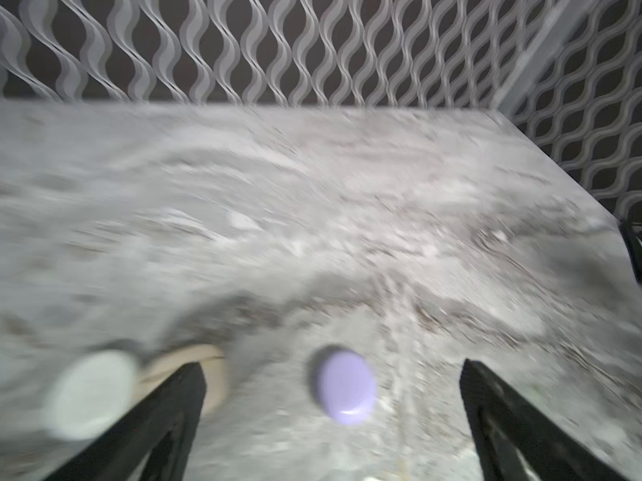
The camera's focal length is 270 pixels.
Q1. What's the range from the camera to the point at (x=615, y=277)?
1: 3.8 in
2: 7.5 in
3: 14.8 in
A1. 3

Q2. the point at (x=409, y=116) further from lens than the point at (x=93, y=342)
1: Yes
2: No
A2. 1

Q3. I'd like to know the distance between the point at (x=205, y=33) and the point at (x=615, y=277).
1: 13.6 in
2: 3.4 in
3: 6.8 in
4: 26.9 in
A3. 4

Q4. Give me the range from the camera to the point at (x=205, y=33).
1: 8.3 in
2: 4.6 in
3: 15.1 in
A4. 3

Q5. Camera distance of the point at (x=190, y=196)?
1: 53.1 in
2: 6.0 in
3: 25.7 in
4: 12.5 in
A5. 4

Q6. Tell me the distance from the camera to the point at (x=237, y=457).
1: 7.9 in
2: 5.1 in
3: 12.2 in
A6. 1

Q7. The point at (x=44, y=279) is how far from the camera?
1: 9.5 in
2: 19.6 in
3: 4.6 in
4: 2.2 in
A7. 1

